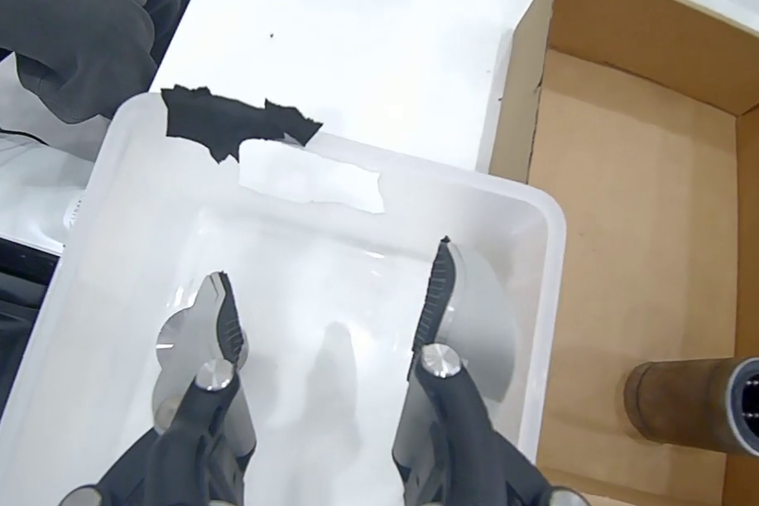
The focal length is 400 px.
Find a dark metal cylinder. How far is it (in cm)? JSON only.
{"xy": [714, 405], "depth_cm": 18.9}
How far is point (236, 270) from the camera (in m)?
0.25
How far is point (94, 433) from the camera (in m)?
0.22
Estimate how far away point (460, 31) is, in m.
0.30
